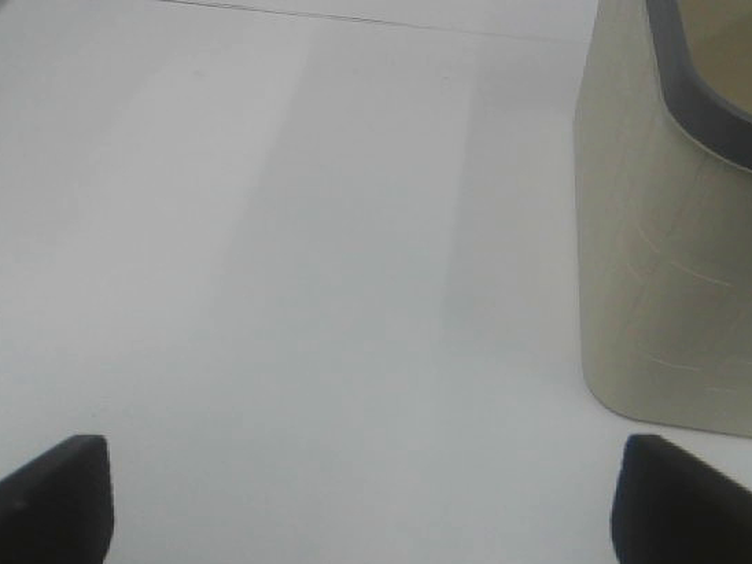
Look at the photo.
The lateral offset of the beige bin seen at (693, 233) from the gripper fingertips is 14 cm right.
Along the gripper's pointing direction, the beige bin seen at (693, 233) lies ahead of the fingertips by 18 cm.
